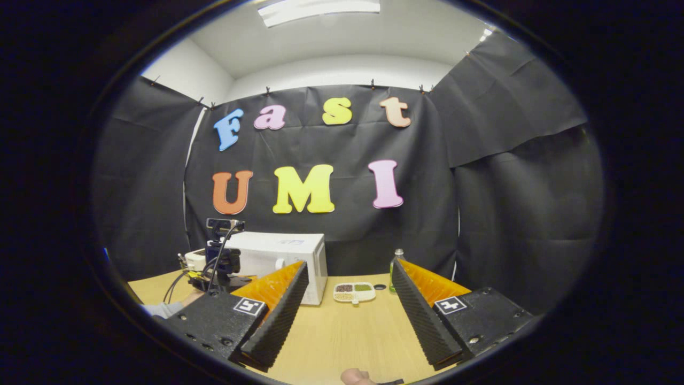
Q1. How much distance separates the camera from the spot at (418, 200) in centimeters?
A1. The spot at (418, 200) sits 87.0 centimetres from the camera.

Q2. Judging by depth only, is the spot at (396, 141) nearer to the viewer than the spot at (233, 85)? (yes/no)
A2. yes

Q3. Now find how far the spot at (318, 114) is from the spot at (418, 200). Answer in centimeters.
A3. The real-world distance between the spot at (418, 200) and the spot at (318, 114) is approximately 82.8 centimetres.

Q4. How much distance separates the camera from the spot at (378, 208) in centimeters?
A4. The distance from the camera to the spot at (378, 208) is 86.5 centimetres.

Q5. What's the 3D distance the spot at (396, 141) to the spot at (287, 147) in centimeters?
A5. The real-world distance between the spot at (396, 141) and the spot at (287, 147) is approximately 63.5 centimetres.

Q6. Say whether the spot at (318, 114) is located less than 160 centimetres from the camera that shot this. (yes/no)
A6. yes

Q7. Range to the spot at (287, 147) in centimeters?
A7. The camera is separated from the spot at (287, 147) by 91.9 centimetres.

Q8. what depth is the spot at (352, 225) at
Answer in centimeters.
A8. The photo places the spot at (352, 225) at a depth of 85.7 centimetres.

